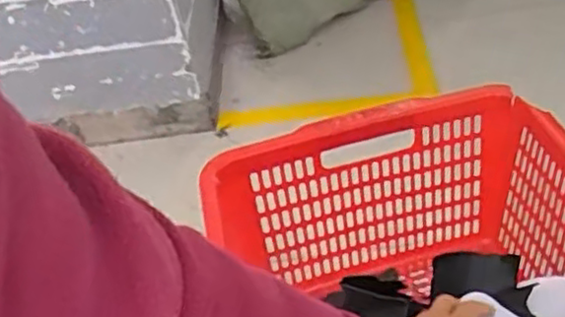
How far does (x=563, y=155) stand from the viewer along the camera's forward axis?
721mm

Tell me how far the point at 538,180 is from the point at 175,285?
24.00 inches

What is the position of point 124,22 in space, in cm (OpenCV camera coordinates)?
(-30.9, -27.0, 142.7)

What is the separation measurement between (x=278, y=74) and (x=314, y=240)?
925 millimetres

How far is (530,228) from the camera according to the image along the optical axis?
81.7 centimetres

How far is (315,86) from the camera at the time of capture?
5.610 ft

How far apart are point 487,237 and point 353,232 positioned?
0.184 meters

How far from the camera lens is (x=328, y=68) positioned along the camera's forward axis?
1.678 metres

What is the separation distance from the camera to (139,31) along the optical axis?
4.689 feet

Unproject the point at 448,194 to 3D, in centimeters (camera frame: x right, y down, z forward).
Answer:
(21.6, 4.6, 87.6)

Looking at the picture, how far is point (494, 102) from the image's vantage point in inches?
31.16

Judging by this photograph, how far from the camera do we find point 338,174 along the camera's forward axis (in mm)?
818

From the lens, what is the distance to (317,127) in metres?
0.791

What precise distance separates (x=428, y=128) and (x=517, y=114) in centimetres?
10.3

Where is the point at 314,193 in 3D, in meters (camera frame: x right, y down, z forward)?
(0.039, 0.042, 0.825)

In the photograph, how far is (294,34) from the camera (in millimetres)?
1664

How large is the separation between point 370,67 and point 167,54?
50.6 cm

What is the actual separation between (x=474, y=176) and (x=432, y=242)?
112mm
